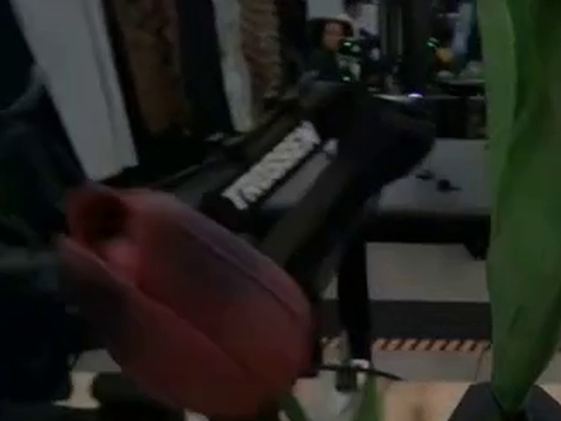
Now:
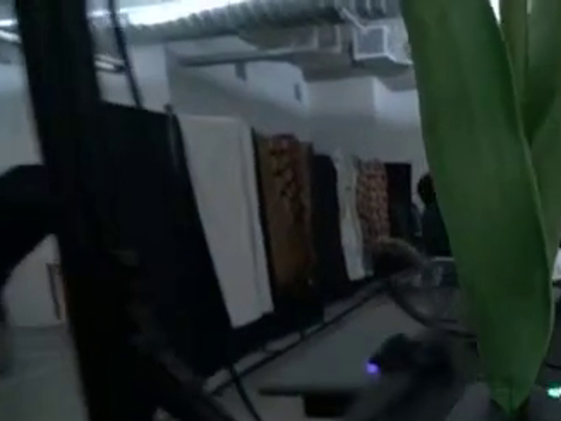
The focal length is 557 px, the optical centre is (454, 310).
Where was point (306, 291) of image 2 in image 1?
[181, 143]
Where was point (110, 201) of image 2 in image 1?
out of view
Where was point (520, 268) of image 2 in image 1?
moved
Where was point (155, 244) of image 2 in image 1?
out of view
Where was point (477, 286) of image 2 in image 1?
moved
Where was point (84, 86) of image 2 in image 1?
out of view
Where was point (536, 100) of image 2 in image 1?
moved
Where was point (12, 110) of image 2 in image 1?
out of view
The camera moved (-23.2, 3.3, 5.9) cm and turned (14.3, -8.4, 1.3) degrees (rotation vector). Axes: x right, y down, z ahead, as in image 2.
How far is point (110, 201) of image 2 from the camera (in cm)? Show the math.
In image 1: out of view, so can't triangulate
Estimated depth ≈ 36.3 cm
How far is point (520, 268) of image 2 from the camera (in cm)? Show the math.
In image 1: it moved, so can't triangulate
Estimated depth ≈ 9.8 cm
